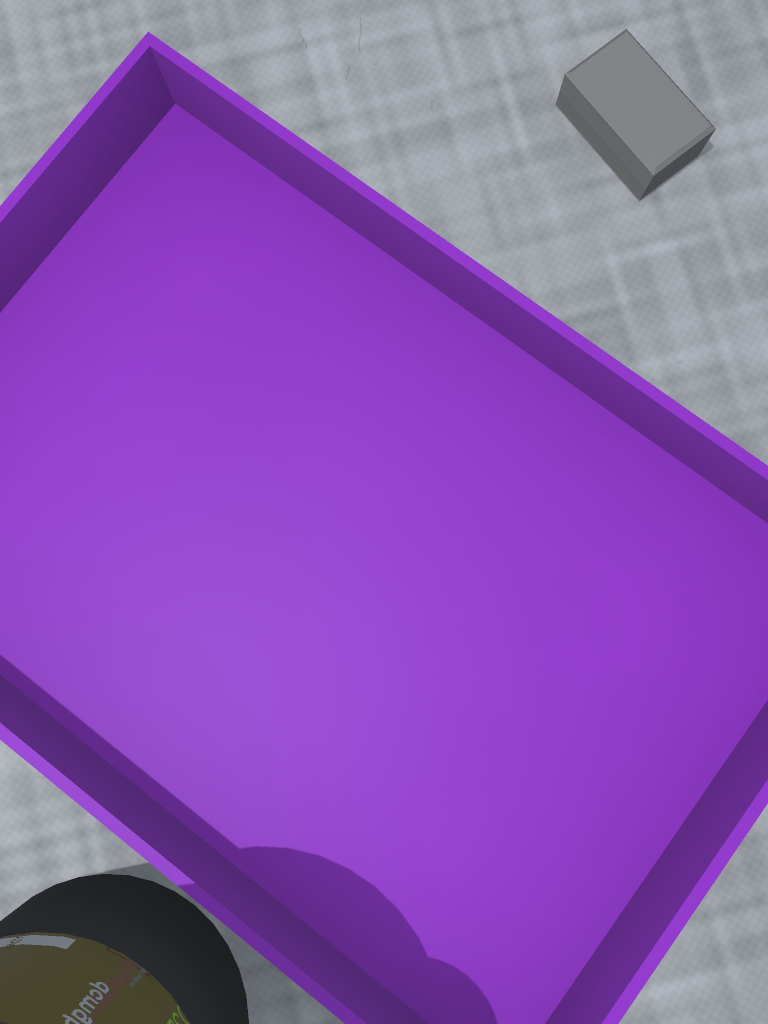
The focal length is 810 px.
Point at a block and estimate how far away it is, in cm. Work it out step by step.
Location: (633, 114)
Endpoints: (585, 59), (680, 168)
Apparent size = √((680 − 585)² + (168 − 59)²) = 145 px
Physical size ≈ 4.0 cm
Distance from the camera = focal length × physical size ÷ apparent size = 810 × 4.0 ÷ 145 = 22.3 cm
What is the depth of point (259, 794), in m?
0.213
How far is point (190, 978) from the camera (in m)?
0.184
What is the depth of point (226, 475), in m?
0.224
